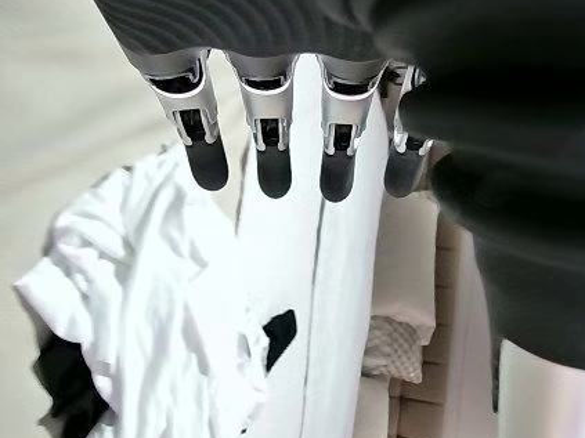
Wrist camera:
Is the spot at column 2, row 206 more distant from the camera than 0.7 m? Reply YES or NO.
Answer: NO
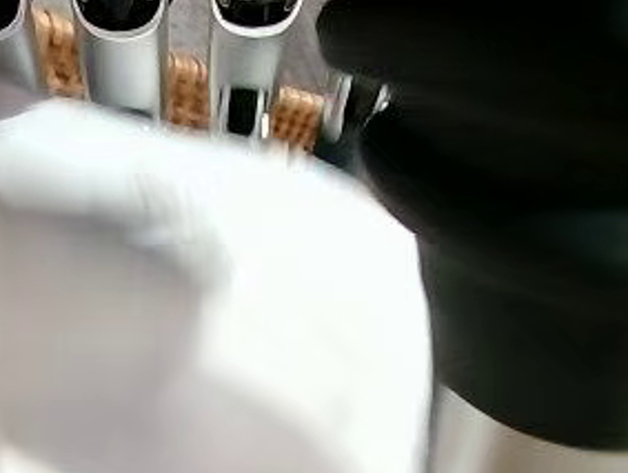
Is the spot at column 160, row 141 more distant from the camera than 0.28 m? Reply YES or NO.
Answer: NO
